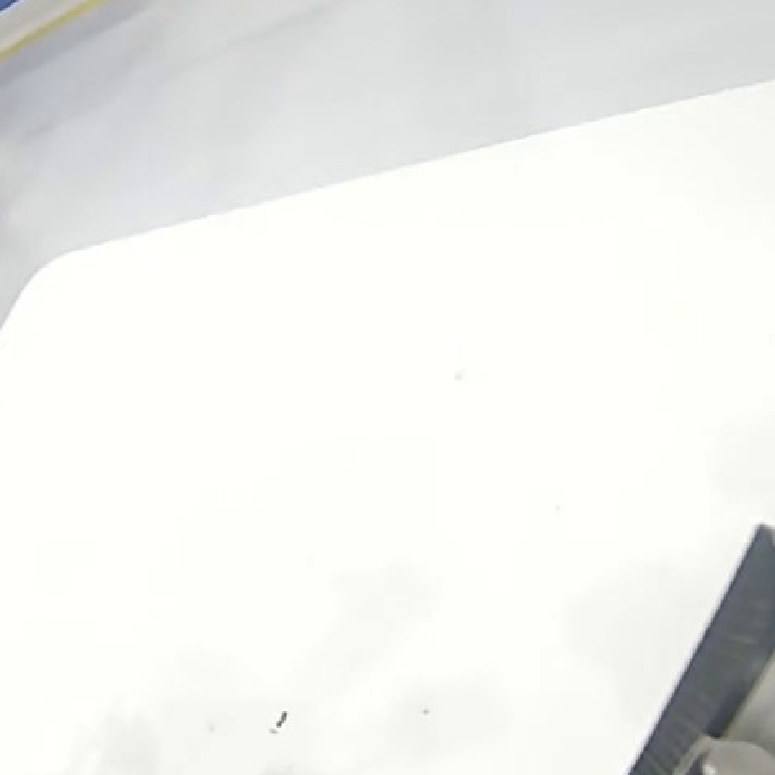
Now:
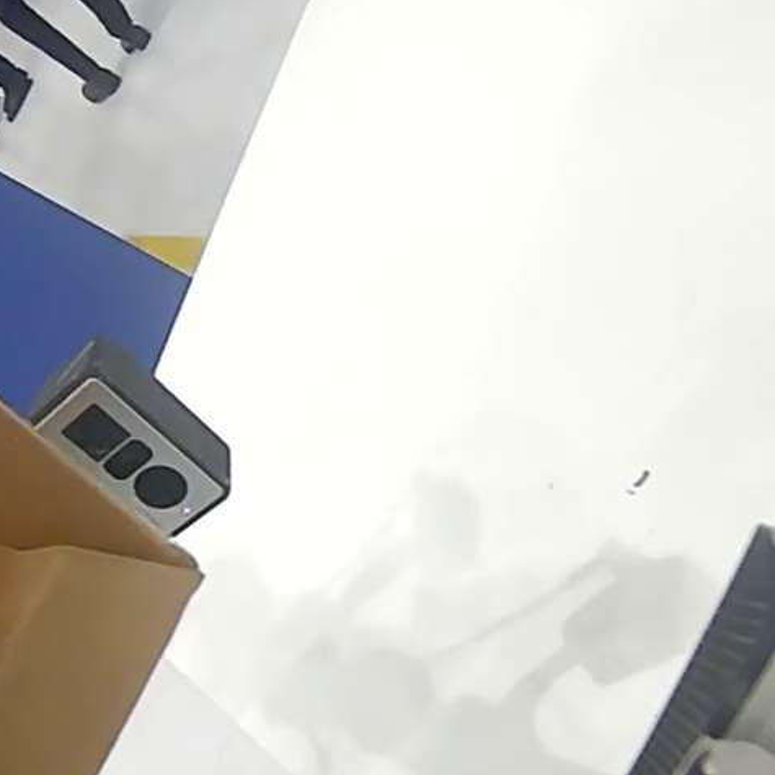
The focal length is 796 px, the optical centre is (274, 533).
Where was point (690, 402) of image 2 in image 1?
[318, 650]
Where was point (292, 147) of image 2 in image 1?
[1, 412]
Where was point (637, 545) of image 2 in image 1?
out of view
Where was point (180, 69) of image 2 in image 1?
out of view
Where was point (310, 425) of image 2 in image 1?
[9, 670]
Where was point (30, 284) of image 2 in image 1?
out of view
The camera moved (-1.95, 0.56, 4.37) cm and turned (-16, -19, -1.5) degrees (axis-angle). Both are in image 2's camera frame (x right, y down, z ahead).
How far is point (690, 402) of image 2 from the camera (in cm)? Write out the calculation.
Match in image 1: (318, 650)
Lens distortion: small
With the camera's turn undone = (318, 650) rotated by (16, 19, 1.5) degrees = (599, 429)
Disparity in x = 599 − 690 = -91 px
Pixels from centre = 599 − 274 = 325 px
Depth = (focal length × move right − pixels from centre × move ahead) ÷ disparity = (796 × (-1.95) − 325 × 4.37) ÷ (-91) = (-1552.2 − 1420.25) ÷ (-91) = -2972.45 ÷ (-91) = 32.7 cm
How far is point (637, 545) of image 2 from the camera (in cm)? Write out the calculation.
Match in image 1: out of view, so can't triangulate
Depth ≈ 32.6 cm
